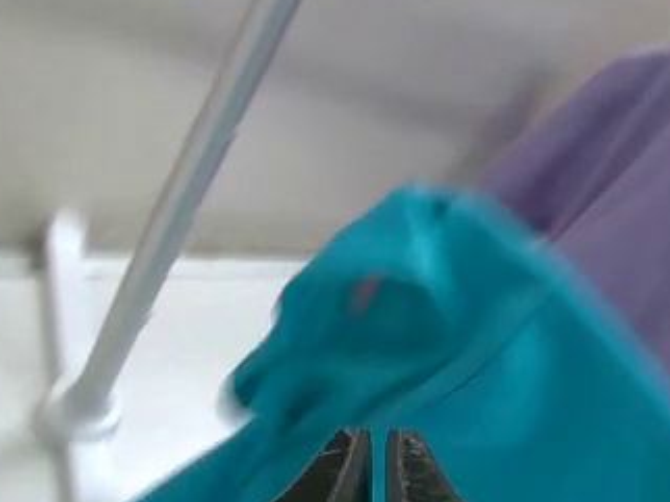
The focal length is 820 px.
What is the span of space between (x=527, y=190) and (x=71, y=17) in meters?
0.436

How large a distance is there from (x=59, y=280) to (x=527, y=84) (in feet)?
1.534

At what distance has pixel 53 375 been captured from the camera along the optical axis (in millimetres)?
660

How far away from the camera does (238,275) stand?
0.816 metres

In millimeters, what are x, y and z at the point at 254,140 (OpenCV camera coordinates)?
(-69, -95, 745)

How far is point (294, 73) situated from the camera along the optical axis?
2.295 ft

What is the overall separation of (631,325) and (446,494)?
2.127 ft

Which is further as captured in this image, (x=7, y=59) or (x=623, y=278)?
(x=623, y=278)

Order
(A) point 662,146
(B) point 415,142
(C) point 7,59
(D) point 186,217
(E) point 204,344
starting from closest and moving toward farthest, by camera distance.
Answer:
(D) point 186,217 < (C) point 7,59 < (A) point 662,146 < (E) point 204,344 < (B) point 415,142

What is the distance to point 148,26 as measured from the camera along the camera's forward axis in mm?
621

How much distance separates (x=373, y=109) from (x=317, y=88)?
67 millimetres

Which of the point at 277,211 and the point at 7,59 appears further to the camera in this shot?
the point at 277,211

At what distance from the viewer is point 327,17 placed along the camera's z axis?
66.6cm

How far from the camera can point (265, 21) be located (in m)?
0.393

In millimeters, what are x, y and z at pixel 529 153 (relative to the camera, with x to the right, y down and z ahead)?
(190, -94, 795)

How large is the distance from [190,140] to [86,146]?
27.5cm

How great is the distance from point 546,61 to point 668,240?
222 mm

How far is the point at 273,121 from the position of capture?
28.91 inches

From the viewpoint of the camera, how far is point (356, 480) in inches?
4.68

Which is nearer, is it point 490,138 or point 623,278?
point 623,278

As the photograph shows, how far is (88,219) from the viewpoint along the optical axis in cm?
75.2

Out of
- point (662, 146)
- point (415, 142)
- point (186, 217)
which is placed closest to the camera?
point (186, 217)

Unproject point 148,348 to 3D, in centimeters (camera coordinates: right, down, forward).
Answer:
(-16.0, 8.6, 71.6)
